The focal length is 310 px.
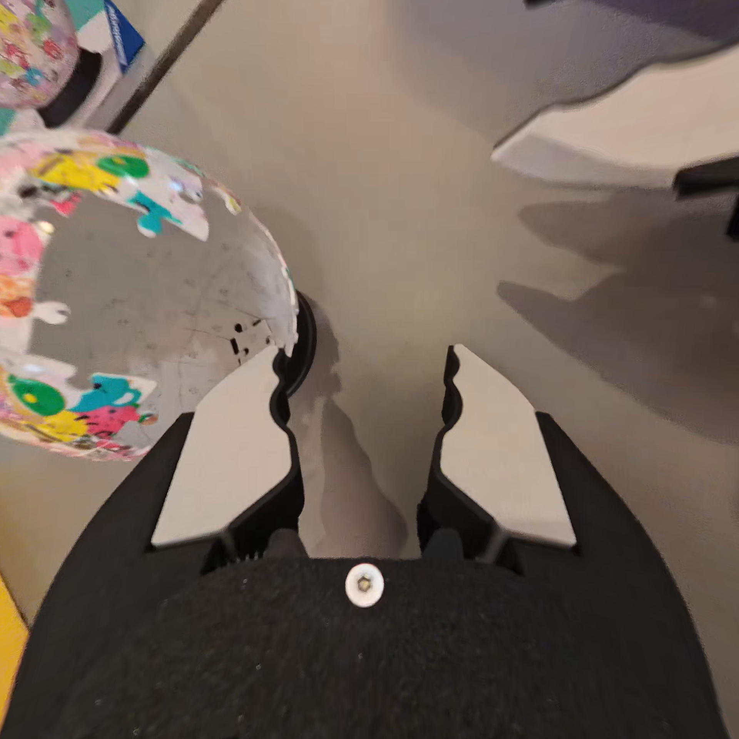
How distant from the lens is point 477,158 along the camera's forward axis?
181 millimetres

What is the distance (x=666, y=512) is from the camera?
0.430ft

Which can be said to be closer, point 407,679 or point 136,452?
point 407,679

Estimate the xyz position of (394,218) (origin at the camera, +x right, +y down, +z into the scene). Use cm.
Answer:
(1.5, -9.3, 19.1)

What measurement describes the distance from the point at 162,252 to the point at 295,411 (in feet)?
0.384

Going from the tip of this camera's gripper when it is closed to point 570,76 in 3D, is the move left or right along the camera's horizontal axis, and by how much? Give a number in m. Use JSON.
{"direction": "right", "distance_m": 0.113}

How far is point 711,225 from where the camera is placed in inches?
5.59

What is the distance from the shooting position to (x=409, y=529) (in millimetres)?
160

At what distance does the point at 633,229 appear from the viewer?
0.152m

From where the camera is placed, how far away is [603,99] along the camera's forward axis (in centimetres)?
8.1

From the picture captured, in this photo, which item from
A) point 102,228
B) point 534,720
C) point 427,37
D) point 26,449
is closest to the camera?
point 534,720

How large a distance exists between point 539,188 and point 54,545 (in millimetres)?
402

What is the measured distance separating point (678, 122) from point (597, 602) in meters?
0.104

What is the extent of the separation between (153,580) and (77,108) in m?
0.437

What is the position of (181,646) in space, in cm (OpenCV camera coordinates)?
(-2.6, 3.8, 4.3)

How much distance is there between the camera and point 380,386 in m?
0.177

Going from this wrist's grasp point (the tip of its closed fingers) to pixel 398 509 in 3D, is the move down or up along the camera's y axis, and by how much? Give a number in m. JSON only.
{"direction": "down", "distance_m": 0.083}

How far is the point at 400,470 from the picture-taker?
0.546 ft

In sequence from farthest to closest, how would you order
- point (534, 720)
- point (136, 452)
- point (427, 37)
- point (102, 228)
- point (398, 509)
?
point (427, 37)
point (398, 509)
point (136, 452)
point (102, 228)
point (534, 720)

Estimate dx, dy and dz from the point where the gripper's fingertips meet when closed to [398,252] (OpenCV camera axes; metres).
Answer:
(0.019, -0.061, 0.043)

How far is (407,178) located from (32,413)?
206 mm

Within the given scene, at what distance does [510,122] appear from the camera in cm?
17.8

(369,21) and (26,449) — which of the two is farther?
(26,449)

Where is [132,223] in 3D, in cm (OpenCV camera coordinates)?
(-6.6, -4.1, 8.7)

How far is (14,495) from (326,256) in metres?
0.317

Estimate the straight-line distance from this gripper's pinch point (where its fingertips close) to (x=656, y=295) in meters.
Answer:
0.137

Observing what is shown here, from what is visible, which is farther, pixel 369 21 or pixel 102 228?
pixel 369 21
